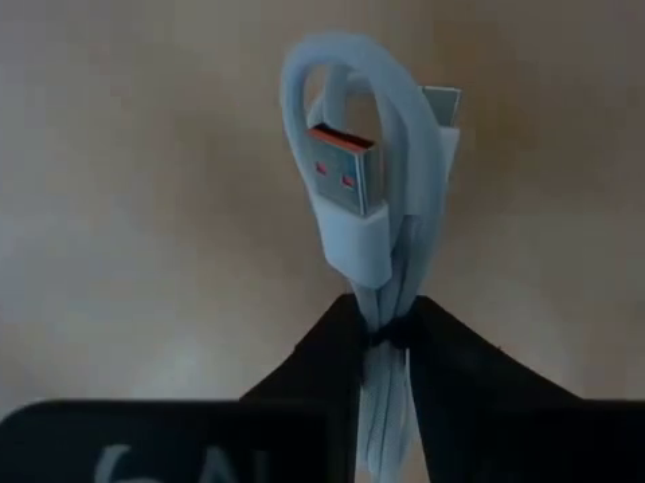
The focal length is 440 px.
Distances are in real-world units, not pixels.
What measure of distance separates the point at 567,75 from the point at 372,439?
0.098 meters

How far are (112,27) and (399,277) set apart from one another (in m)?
0.091

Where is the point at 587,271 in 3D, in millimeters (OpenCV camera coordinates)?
(77, 9, 120)

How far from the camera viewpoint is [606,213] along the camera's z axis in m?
0.111

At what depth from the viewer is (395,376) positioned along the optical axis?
99 mm

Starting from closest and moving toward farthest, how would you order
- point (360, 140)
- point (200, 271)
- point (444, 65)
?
point (360, 140) < point (444, 65) < point (200, 271)

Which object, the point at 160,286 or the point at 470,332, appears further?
the point at 160,286

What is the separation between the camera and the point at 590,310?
0.126 meters

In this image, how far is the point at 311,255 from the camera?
131 mm

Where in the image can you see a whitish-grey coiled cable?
(367, 175)

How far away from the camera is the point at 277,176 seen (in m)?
0.120

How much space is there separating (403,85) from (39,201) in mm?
117

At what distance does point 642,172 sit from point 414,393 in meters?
0.080

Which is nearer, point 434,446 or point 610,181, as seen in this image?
point 434,446

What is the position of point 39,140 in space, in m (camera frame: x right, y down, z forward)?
(-0.078, -0.028, 0.126)

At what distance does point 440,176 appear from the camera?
81mm

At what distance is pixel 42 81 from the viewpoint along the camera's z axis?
0.117 meters

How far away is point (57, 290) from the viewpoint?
0.154 metres
